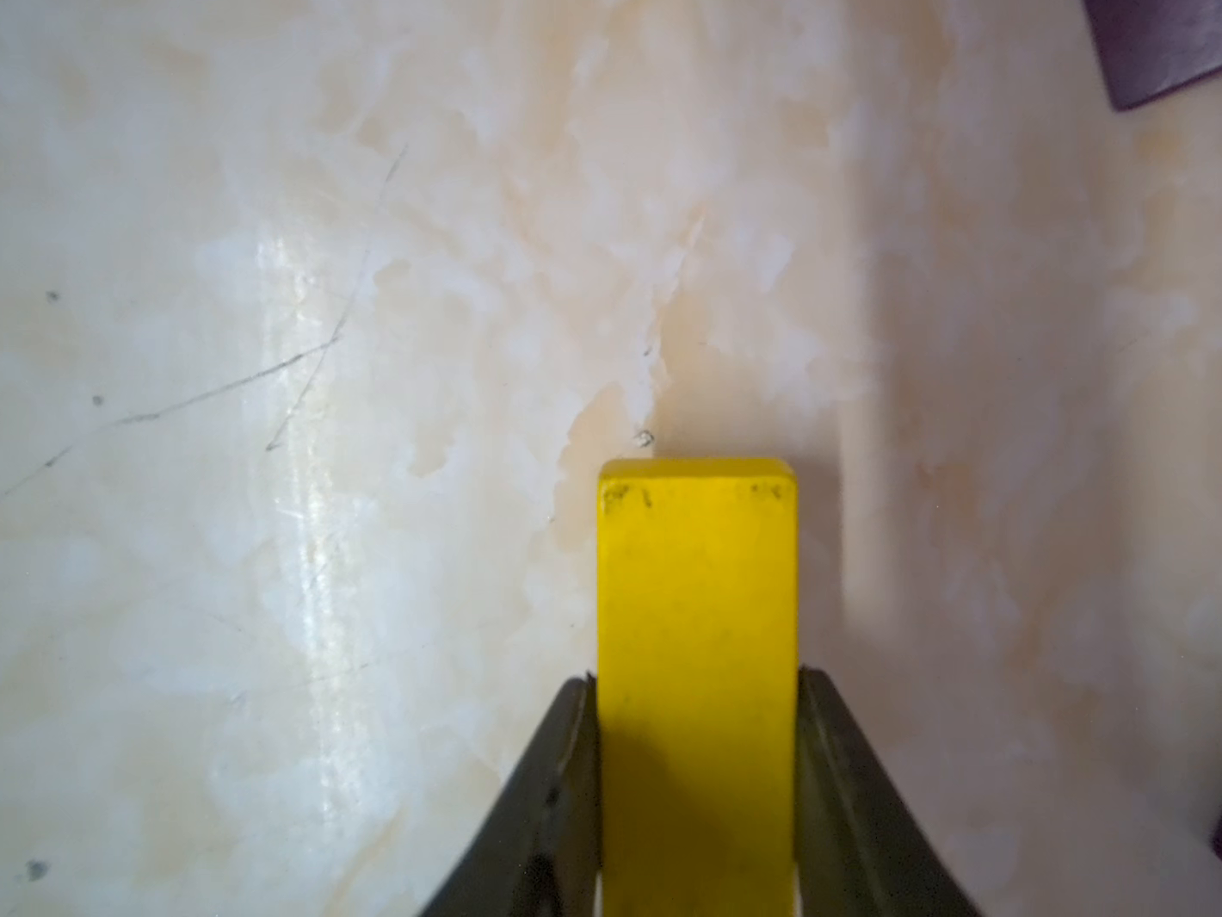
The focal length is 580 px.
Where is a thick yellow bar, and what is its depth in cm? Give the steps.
Position in the image: (699, 563)
Opposite edges: (597, 687), (796, 687)
Size in pixels = 796 - 597 = 199 px
Actual size ≈ 3.0 cm
Distance from the camera = focal length · actual size / size in pixels = 580 · 3.0 / 199 = 8.7 cm
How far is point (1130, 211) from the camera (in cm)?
12.4
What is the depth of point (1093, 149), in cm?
12.2
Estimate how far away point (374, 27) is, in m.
0.103
